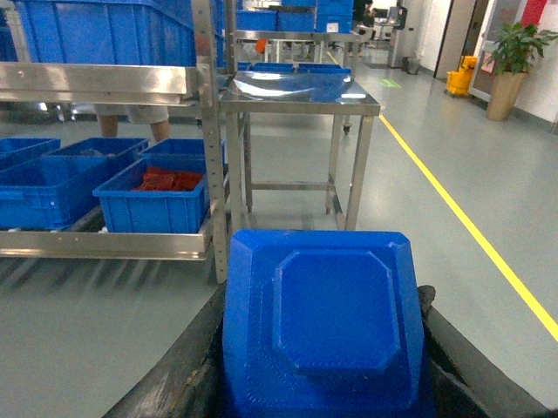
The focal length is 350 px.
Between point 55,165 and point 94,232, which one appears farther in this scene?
point 55,165

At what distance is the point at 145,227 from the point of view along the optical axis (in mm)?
1244

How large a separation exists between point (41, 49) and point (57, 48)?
0.144ft

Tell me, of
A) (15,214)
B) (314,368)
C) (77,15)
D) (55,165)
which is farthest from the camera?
(55,165)

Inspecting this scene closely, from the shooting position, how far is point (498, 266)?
5.665 ft

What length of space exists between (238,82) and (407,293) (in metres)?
1.53

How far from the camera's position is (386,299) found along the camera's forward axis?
0.227 ft

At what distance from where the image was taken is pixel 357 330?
0.07 m

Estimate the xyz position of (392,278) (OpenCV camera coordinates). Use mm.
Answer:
(22, 13, 73)

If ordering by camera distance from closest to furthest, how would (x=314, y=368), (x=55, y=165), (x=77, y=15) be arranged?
(x=314, y=368)
(x=77, y=15)
(x=55, y=165)

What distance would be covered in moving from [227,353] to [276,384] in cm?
1.1

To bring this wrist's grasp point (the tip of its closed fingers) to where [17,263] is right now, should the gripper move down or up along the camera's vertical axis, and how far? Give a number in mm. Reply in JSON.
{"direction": "down", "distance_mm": 189}

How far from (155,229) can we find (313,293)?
1.27 meters

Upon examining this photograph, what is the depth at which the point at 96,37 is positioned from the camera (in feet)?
2.97

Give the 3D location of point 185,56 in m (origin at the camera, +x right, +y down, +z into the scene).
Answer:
(-0.357, -0.565, 1.226)

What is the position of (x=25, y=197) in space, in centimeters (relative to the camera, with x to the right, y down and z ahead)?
(-90.0, -7.1, 120.6)

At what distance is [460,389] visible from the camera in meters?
0.07

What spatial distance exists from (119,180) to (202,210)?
338 millimetres

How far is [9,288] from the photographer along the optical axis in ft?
4.89

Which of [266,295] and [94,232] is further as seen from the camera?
[94,232]

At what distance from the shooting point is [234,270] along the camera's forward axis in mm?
76

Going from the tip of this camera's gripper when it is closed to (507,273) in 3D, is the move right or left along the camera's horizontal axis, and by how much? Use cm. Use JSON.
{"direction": "right", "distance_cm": 104.1}

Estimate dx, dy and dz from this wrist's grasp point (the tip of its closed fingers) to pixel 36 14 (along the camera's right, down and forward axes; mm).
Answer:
(-637, -533, 780)

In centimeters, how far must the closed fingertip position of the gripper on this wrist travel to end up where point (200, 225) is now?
123.7

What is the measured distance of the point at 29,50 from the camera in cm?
89.8

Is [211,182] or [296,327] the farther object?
[211,182]

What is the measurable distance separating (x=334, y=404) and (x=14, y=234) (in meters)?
1.48
